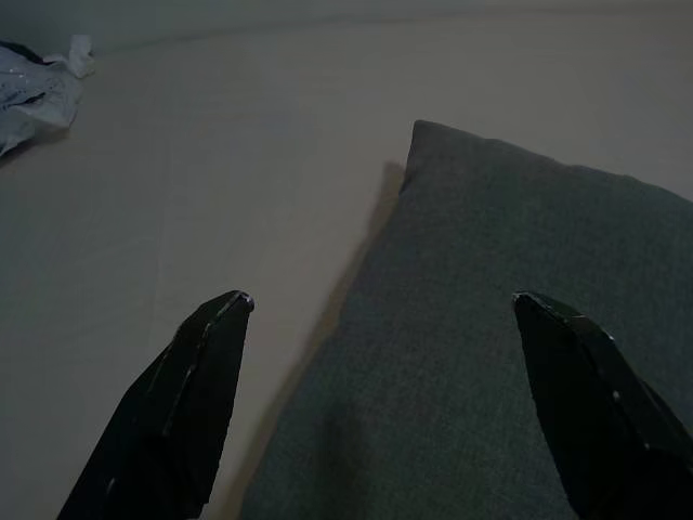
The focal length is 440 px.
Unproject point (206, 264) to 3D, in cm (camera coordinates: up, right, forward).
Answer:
(-0.9, -14.9, 45.6)

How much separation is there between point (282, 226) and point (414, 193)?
17.7cm

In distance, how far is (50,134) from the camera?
631mm

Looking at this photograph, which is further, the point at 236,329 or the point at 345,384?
the point at 345,384

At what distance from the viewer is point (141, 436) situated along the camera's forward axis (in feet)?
0.215

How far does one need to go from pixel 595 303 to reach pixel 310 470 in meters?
0.201

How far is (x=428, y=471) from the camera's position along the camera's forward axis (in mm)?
217

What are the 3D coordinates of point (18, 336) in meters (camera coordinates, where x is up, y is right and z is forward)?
(-0.078, -0.318, 0.420)

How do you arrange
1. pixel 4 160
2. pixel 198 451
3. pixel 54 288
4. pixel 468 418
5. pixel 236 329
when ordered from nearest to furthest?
pixel 198 451 → pixel 236 329 → pixel 468 418 → pixel 54 288 → pixel 4 160

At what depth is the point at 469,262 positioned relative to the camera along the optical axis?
0.298m

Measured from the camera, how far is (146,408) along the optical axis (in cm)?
7.0

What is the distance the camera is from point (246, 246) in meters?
0.466

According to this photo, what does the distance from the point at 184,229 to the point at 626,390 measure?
1.572 feet

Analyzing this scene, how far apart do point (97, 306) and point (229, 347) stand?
408 mm

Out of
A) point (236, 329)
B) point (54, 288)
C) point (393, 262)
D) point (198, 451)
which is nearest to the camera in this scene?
point (198, 451)

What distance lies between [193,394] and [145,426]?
0.010m

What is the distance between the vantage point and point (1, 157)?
609 mm

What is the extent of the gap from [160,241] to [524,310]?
0.450m

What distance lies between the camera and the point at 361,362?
263mm

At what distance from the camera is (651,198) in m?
0.335

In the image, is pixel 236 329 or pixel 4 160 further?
pixel 4 160

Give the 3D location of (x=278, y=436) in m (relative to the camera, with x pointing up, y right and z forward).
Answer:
(-0.105, -0.042, 0.256)

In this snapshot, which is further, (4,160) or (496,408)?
(4,160)
